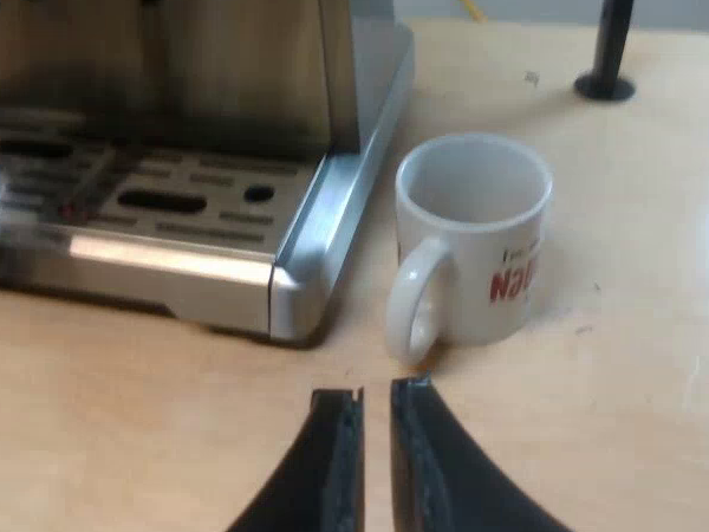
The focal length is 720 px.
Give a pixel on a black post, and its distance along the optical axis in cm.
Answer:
(607, 49), 56.8 cm

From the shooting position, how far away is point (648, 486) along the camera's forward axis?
1.142ft

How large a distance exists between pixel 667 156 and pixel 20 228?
1.442 ft

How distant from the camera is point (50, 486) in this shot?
1.191ft

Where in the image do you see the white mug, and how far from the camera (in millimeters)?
[475, 244], 355 millimeters

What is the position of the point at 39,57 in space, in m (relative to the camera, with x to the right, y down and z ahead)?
(-0.209, -0.139, 0.488)

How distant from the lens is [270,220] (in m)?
0.42

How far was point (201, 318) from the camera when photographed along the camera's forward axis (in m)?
0.41

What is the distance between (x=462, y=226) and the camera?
0.35 meters

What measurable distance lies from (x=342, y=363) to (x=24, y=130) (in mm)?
274

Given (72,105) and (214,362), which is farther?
(72,105)

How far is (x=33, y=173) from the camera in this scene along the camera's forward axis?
1.507 ft

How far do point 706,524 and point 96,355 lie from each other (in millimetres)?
331

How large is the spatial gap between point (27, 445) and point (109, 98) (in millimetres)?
239

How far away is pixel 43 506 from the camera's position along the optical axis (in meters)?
0.35

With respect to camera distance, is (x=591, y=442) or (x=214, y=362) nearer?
(x=591, y=442)

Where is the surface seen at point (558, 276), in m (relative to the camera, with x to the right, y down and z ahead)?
(0.127, 0.006, 0.450)

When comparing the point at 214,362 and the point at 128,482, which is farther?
the point at 214,362

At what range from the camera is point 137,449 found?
1.233 ft
